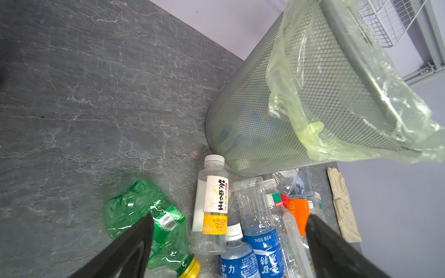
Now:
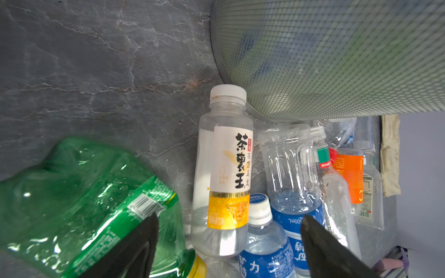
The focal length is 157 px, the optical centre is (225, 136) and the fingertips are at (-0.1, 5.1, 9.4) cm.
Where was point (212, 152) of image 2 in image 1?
[205, 189]
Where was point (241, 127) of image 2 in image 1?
[221, 176]
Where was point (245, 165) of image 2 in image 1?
[223, 197]
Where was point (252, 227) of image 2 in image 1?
[230, 243]
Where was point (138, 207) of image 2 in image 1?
[163, 222]
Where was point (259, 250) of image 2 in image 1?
[233, 256]
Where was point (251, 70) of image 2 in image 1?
[227, 146]
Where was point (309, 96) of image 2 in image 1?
[260, 160]
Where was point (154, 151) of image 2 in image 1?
[171, 192]
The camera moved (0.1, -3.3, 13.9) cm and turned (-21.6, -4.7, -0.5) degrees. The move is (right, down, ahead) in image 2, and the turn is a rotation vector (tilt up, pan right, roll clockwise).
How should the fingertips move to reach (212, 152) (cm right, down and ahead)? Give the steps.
Match in image 1: (205, 189)
Lens distortion: small, but non-square pixels can throw off triangulation
Depth ~ 14.4 cm
Right of the camera ~ -1.1 cm
Down from the camera ~ 1.3 cm
From the fingertips = (right, down, depth) - fingertips = (-1.1, 1.3, 14.4) - (-0.1, 5.1, 9.4) = (-1.0, -3.8, 5.0) cm
Between the fingers? no
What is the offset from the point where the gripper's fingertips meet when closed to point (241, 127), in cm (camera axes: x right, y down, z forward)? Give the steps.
Match in image 1: (221, 176)
Lens distortion: small, but non-square pixels can throw off triangulation
Depth ~ 14.8 cm
Right of the camera = (x - centre x) * depth / focal length = (241 - 225) * 14.8 / 157 = 1.5 cm
Down from the camera = (y - centre y) * depth / focal length = (127 - 136) * 14.8 / 157 = -0.8 cm
From the fingertips = (right, down, depth) - fingertips = (1.5, -0.8, 14.8) - (-0.1, 5.1, 9.4) = (1.6, -5.9, 5.4) cm
Between the fingers? no
